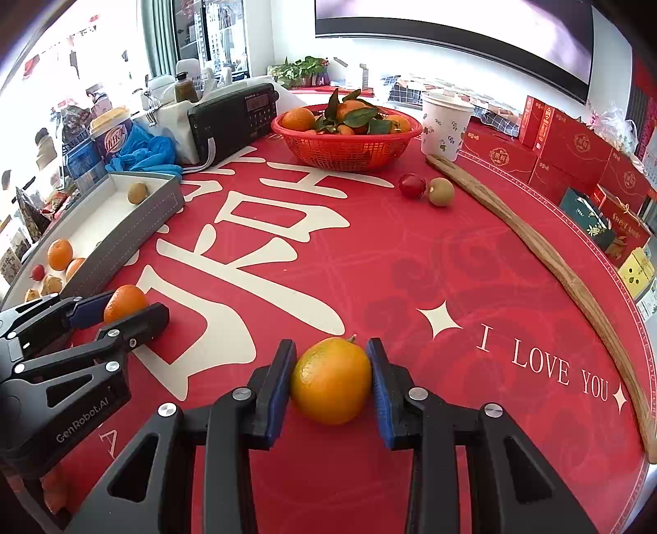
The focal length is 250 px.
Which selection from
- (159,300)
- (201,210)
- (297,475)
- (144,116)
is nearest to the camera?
(297,475)

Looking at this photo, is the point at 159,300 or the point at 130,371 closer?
the point at 130,371

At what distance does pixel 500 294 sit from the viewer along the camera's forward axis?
14.9 cm

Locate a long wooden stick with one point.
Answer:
(554, 263)

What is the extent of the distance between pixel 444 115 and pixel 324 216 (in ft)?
0.669

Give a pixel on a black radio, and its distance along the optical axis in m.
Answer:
(234, 119), 0.272 m

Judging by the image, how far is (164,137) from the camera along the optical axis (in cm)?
25.9

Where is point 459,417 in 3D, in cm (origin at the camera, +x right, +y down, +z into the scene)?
(4.3, 4.6, 6.8)

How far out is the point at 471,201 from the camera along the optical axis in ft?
0.725

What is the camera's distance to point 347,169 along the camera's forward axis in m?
0.243

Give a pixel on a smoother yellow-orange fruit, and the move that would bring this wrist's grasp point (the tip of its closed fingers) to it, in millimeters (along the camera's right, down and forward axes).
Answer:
[331, 381], offset (-1, 2, -38)

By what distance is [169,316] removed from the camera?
143mm

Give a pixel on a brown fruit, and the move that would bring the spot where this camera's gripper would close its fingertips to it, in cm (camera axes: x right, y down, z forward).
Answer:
[442, 191], offset (9.6, -11.5, 6.8)

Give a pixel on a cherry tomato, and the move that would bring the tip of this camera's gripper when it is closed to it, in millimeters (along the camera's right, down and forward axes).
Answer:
(412, 185), offset (71, -122, 78)

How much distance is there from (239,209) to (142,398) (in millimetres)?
174

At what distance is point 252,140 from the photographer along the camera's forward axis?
1.067 ft

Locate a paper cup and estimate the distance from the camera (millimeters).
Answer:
(446,123), 240 millimeters

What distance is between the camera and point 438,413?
0.213ft

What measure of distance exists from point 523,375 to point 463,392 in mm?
45

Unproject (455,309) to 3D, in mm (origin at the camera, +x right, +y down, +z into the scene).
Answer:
(77, 18, 144)

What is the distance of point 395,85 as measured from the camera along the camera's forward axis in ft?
3.437

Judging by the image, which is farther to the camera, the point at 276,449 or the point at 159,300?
the point at 159,300

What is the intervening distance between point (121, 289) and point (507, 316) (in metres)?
0.251
